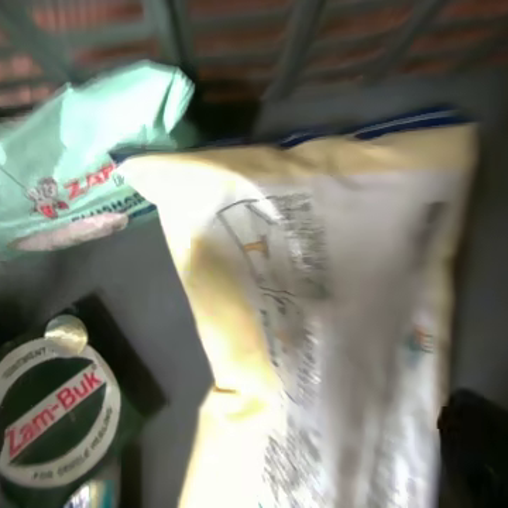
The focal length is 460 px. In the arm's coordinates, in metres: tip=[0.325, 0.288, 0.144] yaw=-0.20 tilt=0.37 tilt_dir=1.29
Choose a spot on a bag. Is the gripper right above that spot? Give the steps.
Bag: at (305, 438)
Spot straight below the gripper: (206, 304)
Gap right in the image ≈ 0.039 m
Gap up in the image ≈ -0.045 m
Image right, in the arm's axes = (cos(yaw), sin(yaw)) = (cos(-0.20), sin(-0.20)) = (0.980, -0.199)
Image up, in the arm's axes = (-sin(yaw), cos(yaw)) = (0.199, 0.980)
Move = gap right × image right + gap up × image up = 0.039 × (0.980, -0.199) + (-0.045) × (0.199, 0.980) = (0.029, -0.052) m
Goal = tip + move = (0.325, 0.288) + (0.029, -0.052) = (0.354, 0.236) m
Length of the move = √(0.029² + (-0.052)²) = 0.060 m
Lined up (within 0.02 m)? 0.060 ≥ 0.02, so no
